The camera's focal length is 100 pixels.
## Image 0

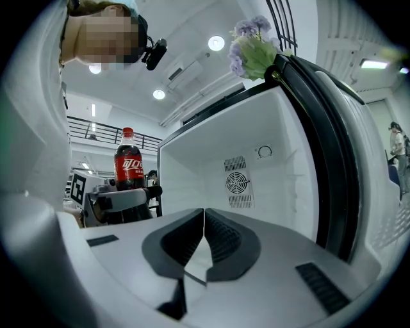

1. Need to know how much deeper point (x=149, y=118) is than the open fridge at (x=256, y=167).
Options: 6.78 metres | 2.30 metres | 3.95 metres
3.95 metres
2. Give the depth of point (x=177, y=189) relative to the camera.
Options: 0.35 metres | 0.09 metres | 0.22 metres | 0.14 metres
0.35 metres
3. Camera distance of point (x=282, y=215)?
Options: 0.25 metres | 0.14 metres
0.25 metres
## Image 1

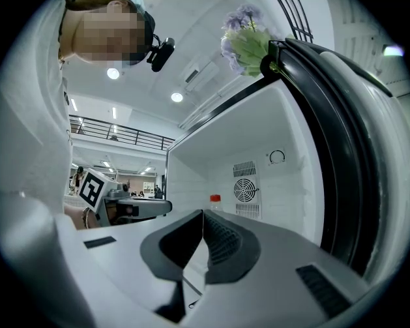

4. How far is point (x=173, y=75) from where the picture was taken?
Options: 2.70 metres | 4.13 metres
2.70 metres
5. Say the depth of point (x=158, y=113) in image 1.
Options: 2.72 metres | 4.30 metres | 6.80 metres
4.30 metres
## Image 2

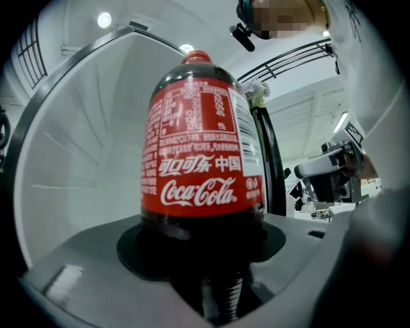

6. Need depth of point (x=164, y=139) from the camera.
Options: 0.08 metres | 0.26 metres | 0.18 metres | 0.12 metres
0.08 metres
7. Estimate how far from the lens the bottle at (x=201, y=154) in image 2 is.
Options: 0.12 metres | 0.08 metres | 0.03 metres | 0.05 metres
0.08 metres
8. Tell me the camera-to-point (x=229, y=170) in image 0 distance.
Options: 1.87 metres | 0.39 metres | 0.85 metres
0.39 metres
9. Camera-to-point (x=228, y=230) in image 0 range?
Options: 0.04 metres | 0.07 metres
0.07 metres
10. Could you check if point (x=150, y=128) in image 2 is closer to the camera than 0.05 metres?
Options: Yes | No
No
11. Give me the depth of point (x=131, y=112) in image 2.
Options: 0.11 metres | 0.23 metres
0.23 metres
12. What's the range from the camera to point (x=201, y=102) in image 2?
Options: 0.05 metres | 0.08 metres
0.08 metres
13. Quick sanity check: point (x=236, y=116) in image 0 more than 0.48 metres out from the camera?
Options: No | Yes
No
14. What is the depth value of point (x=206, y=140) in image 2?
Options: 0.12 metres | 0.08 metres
0.08 metres
